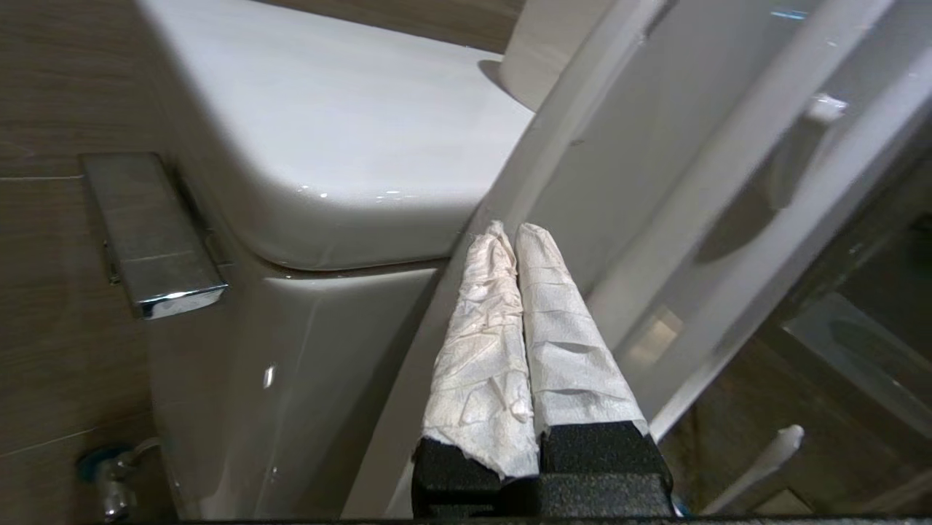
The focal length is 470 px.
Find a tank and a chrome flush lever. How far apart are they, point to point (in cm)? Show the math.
Tank: at (328, 146), depth ≈ 15.3 cm
Chrome flush lever: at (152, 234), depth ≈ 15.3 cm
Difference in the image plane ≈ 6.5 cm
Depth difference = 15.3 - 15.3 = 0.0 cm
Straight-line distance = √(difference in the image plane² + depth difference²) = √(6.5² + 0.0²) = 6.5 cm
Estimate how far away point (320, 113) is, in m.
0.169
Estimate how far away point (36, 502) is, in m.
0.489
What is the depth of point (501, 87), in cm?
27.9
